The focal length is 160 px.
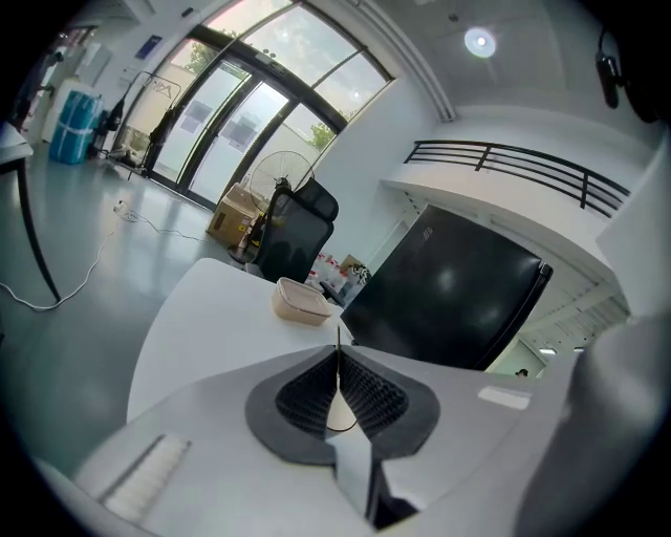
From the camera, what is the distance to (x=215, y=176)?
202.9cm

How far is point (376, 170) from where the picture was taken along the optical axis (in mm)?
2683

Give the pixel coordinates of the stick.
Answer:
[339,339]

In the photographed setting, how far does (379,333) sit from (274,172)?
9.051ft

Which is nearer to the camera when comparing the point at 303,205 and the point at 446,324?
the point at 446,324

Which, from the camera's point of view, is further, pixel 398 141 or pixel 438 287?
pixel 398 141

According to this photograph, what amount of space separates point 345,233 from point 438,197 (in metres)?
1.760

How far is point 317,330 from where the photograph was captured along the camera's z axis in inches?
16.05

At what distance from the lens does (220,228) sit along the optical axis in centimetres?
177.5

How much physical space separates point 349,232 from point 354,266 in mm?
743

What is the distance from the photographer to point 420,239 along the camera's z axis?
0.407 m

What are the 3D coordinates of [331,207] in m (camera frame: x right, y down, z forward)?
(-0.023, -0.408, 1.016)

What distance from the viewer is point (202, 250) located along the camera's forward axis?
1436 millimetres

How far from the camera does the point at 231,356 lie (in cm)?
20.3

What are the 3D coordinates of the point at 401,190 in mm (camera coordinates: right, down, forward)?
(1407, -1669, 3052)

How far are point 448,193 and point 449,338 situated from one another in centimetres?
223.8

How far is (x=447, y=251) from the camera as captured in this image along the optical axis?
1.136ft

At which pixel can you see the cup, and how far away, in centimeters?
(301,303), 38.5 centimeters

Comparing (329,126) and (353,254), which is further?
(353,254)
